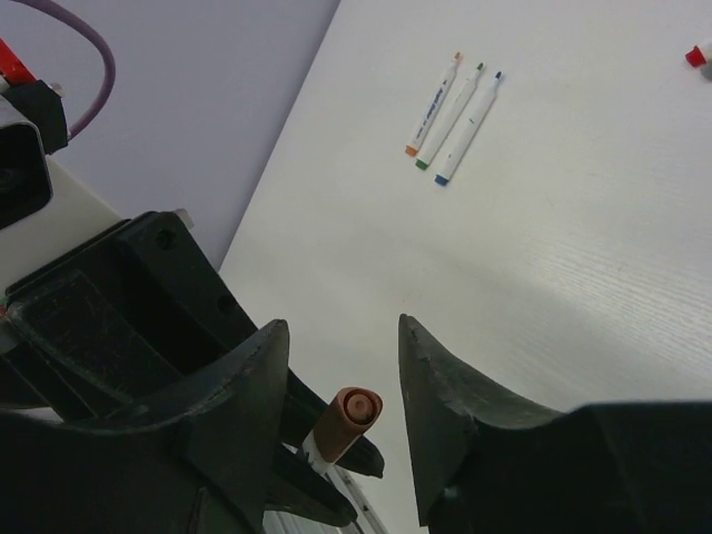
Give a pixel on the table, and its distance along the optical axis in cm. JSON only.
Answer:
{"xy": [580, 224], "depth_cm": 29.6}

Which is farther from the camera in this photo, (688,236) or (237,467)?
(688,236)

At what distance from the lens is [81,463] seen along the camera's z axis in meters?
0.038

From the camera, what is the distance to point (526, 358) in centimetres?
29.8

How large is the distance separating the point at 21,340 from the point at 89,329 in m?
0.031

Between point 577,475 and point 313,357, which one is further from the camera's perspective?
point 313,357

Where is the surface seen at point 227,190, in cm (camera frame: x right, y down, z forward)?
(-22.6, -13.8, 76.1)

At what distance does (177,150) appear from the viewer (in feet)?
2.290

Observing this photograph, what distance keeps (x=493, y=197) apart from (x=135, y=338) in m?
0.295

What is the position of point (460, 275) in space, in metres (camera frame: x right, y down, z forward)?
(0.084, 0.004, 0.364)

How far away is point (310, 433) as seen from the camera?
0.147m

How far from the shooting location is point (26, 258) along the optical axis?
0.486 feet

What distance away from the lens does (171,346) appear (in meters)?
0.171

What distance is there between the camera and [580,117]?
0.320m

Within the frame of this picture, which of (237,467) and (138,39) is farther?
(138,39)

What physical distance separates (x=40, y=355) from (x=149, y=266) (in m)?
0.043

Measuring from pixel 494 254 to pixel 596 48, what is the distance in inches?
6.72

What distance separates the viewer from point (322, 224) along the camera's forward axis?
559 mm
